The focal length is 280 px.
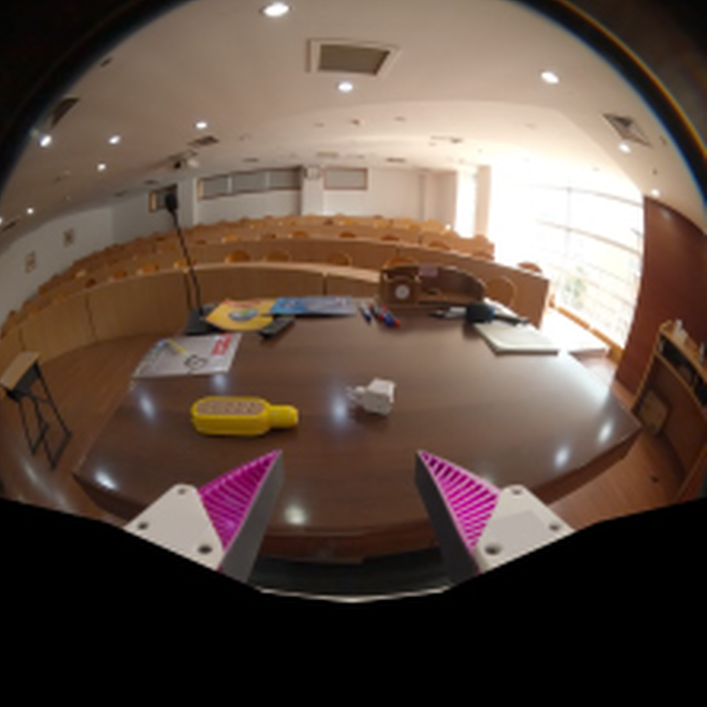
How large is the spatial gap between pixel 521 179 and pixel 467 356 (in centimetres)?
586.8

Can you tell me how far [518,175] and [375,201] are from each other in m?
3.803

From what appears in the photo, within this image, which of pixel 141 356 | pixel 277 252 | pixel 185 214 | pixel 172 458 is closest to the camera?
pixel 172 458

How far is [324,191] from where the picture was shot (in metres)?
6.301

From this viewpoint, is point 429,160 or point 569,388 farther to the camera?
point 429,160

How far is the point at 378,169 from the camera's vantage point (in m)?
6.131

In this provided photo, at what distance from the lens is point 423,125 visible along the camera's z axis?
8.029 ft

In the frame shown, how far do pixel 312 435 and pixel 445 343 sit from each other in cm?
46.5

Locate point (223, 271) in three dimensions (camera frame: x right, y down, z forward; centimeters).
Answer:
(-129.6, -82.0, 246.9)

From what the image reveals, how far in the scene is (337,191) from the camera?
6329 millimetres

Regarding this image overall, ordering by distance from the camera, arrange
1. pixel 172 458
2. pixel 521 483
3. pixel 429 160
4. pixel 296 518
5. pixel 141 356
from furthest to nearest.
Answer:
pixel 429 160 → pixel 141 356 → pixel 172 458 → pixel 521 483 → pixel 296 518

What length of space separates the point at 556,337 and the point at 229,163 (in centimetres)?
657.8

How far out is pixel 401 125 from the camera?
2542 millimetres

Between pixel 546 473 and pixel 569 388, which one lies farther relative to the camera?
pixel 569 388

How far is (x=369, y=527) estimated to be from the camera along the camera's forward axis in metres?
0.281

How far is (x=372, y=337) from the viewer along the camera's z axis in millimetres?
745

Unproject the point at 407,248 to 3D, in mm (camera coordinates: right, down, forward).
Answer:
(630, -1220, 3040)

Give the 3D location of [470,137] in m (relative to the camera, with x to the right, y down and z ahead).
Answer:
(1.593, -2.908, 2.602)

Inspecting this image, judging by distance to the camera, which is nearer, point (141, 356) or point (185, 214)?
point (141, 356)

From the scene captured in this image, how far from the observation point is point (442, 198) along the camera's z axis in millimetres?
6243

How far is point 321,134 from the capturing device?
10.155 feet

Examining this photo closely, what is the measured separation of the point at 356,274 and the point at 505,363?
1.709 meters

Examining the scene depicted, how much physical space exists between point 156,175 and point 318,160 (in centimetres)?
366.4
